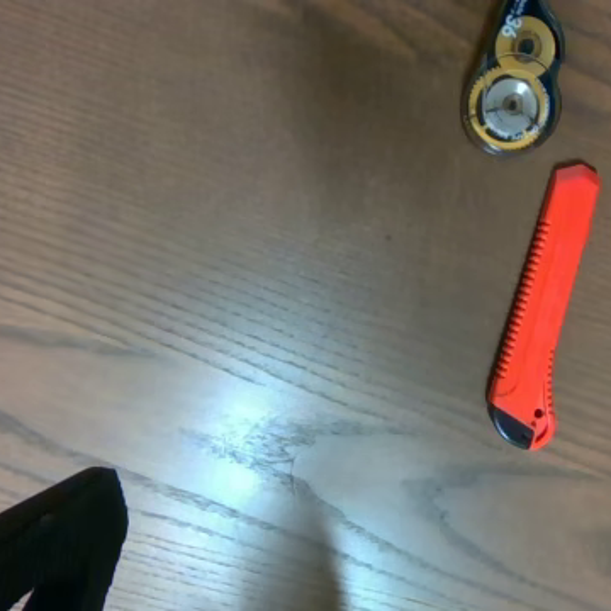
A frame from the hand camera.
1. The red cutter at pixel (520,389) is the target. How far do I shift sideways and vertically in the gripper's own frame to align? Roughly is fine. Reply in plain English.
Move 7cm to the right and 9cm down.
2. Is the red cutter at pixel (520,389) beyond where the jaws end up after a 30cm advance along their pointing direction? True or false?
false
